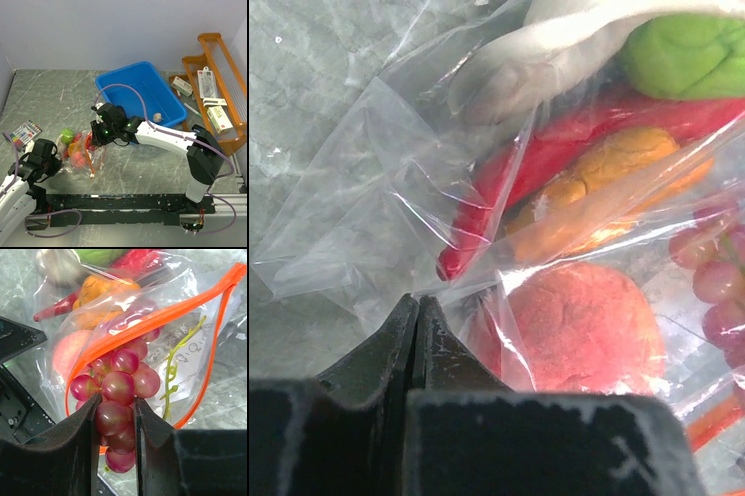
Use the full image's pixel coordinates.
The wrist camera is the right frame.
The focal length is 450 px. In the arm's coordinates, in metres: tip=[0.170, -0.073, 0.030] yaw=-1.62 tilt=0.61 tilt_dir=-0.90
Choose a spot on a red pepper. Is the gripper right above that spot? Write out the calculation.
Red pepper: pixel (526, 167)
Going straight down, the gripper lands at: (393, 268)
Gap right in the image ≈ 0.045 m
Gap up in the image ≈ 0.038 m
Image right, in the arm's axes = (cos(yaw), sin(yaw)) = (cos(-1.62), sin(-1.62)) = (-0.049, -0.999)
Image up, in the arm's axes = (-sin(yaw), cos(yaw)) = (0.999, -0.049)
Move = gap right * image right + gap up * image up = 0.045 * (-0.049, -0.999) + 0.038 * (0.999, -0.049) = (0.036, -0.047) m
New position = tip + move = (0.170, -0.073) + (0.036, -0.047) = (0.206, -0.120) m
Length of the move = sqrt(0.036^2 + (-0.047)^2) = 0.059 m
Lined up (within 0.02 m)? 0.059 >= 0.02, so no
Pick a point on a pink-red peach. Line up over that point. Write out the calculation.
Pink-red peach: pixel (587, 326)
Going straight down, the gripper lands at: (393, 268)
Gap right in the image ≈ 0.064 m
Gap up in the image ≈ -0.021 m
Image right, in the arm's axes = (cos(yaw), sin(yaw)) = (cos(-1.62), sin(-1.62)) = (-0.049, -0.999)
Image up, in the arm's axes = (-sin(yaw), cos(yaw)) = (0.999, -0.049)
Move = gap right * image right + gap up * image up = 0.064 * (-0.049, -0.999) + (-0.021) * (0.999, -0.049) = (-0.024, -0.063) m
New position = tip + move = (0.170, -0.073) + (-0.024, -0.063) = (0.146, -0.136) m
Length of the move = sqrt((-0.024)^2 + (-0.063)^2) = 0.067 m
Lined up to begin with (within 0.02 m)? 0.067 >= 0.02, so no
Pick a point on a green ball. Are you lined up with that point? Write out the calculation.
Green ball: pixel (716, 46)
Going straight down, the gripper lands at: (393, 268)
Gap right in the image ≈ 0.097 m
Gap up in the image ≈ 0.078 m
Image right, in the arm's axes = (cos(yaw), sin(yaw)) = (cos(-1.62), sin(-1.62)) = (-0.049, -0.999)
Image up, in the arm's axes = (-sin(yaw), cos(yaw)) = (0.999, -0.049)
Move = gap right * image right + gap up * image up = 0.097 * (-0.049, -0.999) + 0.078 * (0.999, -0.049) = (0.073, -0.101) m
New position = tip + move = (0.170, -0.073) + (0.073, -0.101) = (0.243, -0.174) m
Length of the move = sqrt(0.073^2 + (-0.101)^2) = 0.125 m
Lined up (within 0.02 m)? 0.125 >= 0.02, so no
